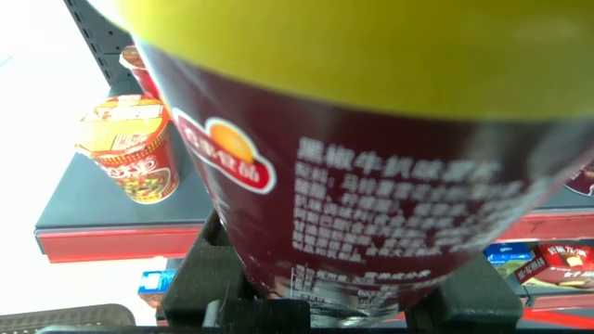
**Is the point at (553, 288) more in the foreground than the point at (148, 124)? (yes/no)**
no

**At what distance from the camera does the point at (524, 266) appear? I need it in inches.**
25.4

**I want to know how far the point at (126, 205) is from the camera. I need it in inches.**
14.1

